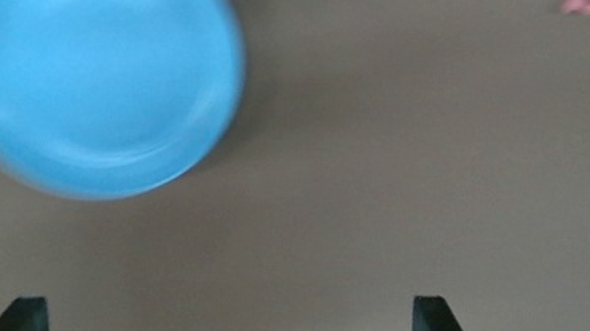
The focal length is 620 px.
What's the distance to the blue plate at (94,54) from the camera position (inches)? Number only.
Answer:
17.4
Quick one: in the hand's frame, is the blue plate at (94,54) up or down from the tool line, and how far (inches)? Number only. Positive means down.
Answer:
-2.1
Is the blue plate at (94,54) left or right of the robot hand?
Answer:
left
